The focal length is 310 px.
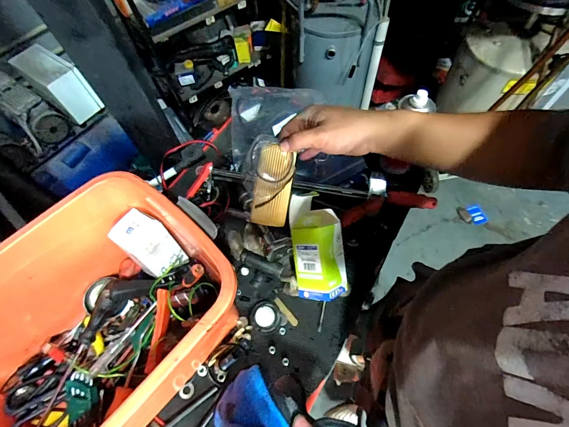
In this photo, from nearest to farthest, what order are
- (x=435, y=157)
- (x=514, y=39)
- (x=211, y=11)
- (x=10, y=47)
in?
1. (x=435, y=157)
2. (x=514, y=39)
3. (x=10, y=47)
4. (x=211, y=11)

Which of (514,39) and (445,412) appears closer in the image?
(445,412)

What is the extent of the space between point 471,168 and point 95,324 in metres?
0.562

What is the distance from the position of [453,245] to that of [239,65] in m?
1.438

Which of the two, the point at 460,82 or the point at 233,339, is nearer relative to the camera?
the point at 233,339

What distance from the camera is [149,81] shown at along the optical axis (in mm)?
1624

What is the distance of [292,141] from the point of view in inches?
15.56

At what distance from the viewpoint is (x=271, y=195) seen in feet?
1.328

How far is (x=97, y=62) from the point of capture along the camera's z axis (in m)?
0.443

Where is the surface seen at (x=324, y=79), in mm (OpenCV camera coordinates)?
(176, -596, 1370)

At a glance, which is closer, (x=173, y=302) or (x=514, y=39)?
(x=173, y=302)

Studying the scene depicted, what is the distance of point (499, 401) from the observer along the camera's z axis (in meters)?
0.227

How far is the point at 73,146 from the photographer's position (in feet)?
4.095

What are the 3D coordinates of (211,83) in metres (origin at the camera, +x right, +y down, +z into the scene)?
(-0.375, -0.667, 1.573)

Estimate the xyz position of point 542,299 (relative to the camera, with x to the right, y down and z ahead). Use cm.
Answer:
(17.8, 5.9, 21.2)

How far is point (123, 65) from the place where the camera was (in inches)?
17.68

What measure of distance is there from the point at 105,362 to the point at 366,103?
1515 millimetres

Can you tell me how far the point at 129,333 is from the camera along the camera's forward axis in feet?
1.519

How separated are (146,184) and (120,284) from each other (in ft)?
0.521

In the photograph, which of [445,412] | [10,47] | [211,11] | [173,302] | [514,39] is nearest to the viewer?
[445,412]

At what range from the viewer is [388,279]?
1.479m

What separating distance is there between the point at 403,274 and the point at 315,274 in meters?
1.188

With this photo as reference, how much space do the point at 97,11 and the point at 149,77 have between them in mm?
1375
